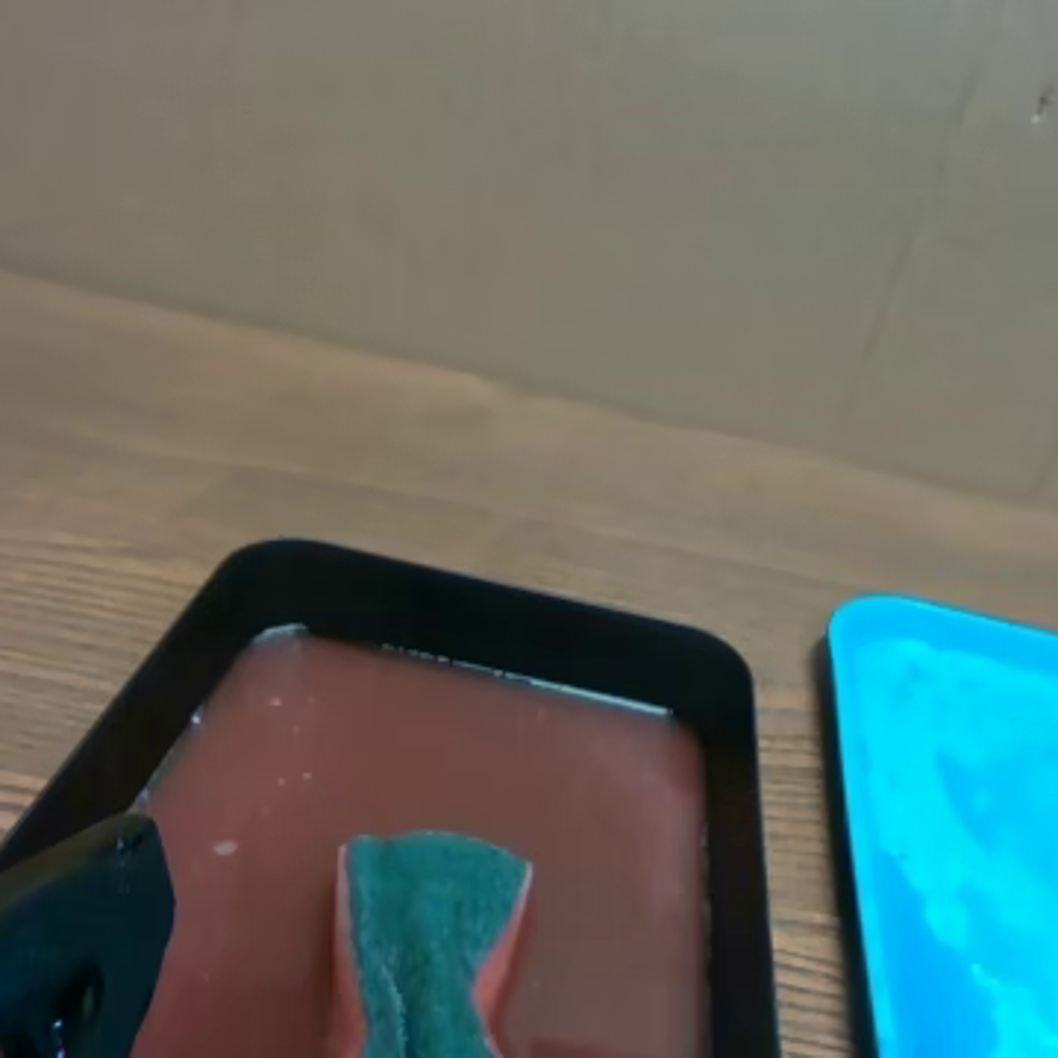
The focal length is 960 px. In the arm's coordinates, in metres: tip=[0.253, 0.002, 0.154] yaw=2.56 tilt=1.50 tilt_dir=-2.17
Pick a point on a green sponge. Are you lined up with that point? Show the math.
Green sponge: pixel (430, 938)
Spot straight below the gripper: below the picture
Offset right in the picture ≈ -0.018 m
Offset up in the picture ≈ 0.087 m
Picture right, in the arm's axes = (cos(yaw), sin(yaw)) = (cos(2.56), sin(2.56)) = (-0.836, 0.549)
Picture up, in the arm's axes = (-sin(yaw), cos(yaw)) = (-0.549, -0.836)
Move = offset right · picture right + offset up · picture up = -0.018 · (-0.836, 0.549) + 0.087 · (-0.549, -0.836) = (-0.033, -0.083) m
Goal = tip + move = (0.253, 0.002) + (-0.033, -0.083) = (0.220, -0.081) m
Distance to move = √((-0.033)² + (-0.083)²) = 0.089 m
Lined up (within 0.02 m)? 0.089 ≥ 0.02, so no
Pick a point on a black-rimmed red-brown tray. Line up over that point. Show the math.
Black-rimmed red-brown tray: pixel (471, 721)
Spot straight below the gripper: below the picture
Offset right in the picture ≈ -0.020 m
Offset up in the picture ≈ 0.190 m
Picture right, in the arm's axes = (cos(yaw), sin(yaw)) = (cos(2.56), sin(2.56)) = (-0.836, 0.549)
Picture up, in the arm's axes = (-sin(yaw), cos(yaw)) = (-0.549, -0.836)
Move = offset right · picture right + offset up · picture up = -0.020 · (-0.836, 0.549) + 0.190 · (-0.549, -0.836) = (-0.088, -0.170) m
Goal = tip + move = (0.253, 0.002) + (-0.088, -0.170) = (0.165, -0.168) m
Distance to move = √((-0.088)² + (-0.170)²) = 0.191 m
Already lined up (within 0.02 m)? 0.191 ≥ 0.02, so no
